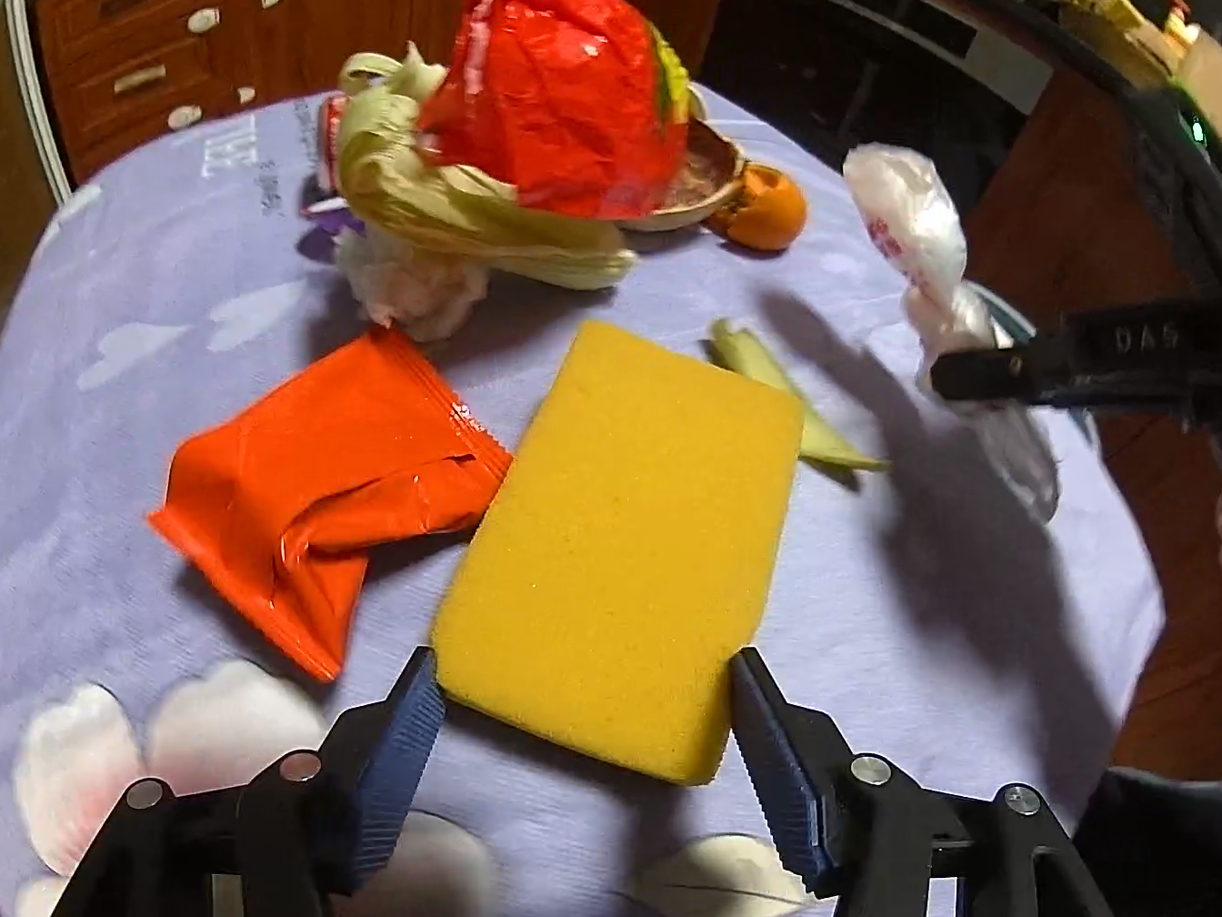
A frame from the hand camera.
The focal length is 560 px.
Question: How wide does the hand have to open to take the sponge?
Answer: 71mm

Question: Depth estimate for the sponge, please.
Answer: 134mm

